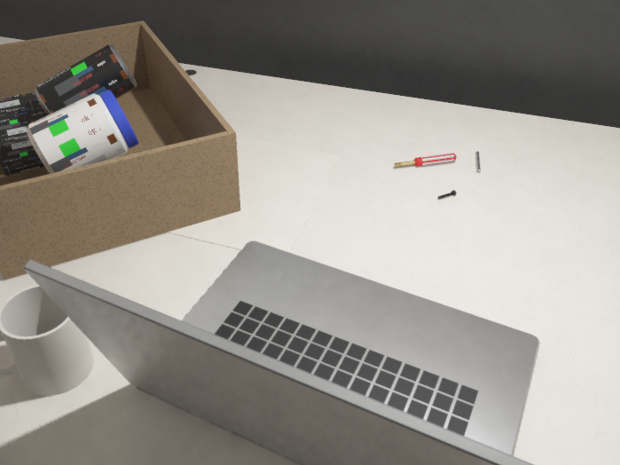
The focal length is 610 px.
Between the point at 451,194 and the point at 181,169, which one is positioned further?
the point at 451,194

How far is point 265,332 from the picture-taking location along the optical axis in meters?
0.64

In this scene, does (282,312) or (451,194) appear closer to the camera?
(282,312)

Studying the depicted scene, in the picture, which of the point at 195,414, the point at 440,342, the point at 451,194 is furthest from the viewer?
the point at 451,194

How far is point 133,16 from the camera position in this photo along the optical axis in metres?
1.25

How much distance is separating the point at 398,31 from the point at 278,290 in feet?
2.11

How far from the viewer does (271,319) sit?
0.65 meters

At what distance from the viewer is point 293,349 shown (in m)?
0.62

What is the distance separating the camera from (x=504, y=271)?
741 mm

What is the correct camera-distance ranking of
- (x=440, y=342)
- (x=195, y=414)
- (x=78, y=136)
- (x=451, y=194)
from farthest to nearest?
(x=451, y=194) > (x=78, y=136) > (x=440, y=342) > (x=195, y=414)

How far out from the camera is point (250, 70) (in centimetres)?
125.5

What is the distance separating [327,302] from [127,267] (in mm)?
247

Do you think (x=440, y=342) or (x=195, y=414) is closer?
(x=195, y=414)

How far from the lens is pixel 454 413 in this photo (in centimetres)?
57.0

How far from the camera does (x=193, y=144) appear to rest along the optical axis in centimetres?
72.0

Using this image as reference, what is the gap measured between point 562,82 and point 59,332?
3.082 feet

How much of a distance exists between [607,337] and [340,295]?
0.29 m

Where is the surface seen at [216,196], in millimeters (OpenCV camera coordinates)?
(-120, -46, 783)

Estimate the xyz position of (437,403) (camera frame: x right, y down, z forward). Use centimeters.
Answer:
(12.0, 16.0, 57.8)

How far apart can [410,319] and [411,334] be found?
0.02 metres

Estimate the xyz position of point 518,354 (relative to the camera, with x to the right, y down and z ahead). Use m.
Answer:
(0.211, 0.124, 0.627)

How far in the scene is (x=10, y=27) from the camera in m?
1.36

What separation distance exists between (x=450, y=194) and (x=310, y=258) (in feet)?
0.76
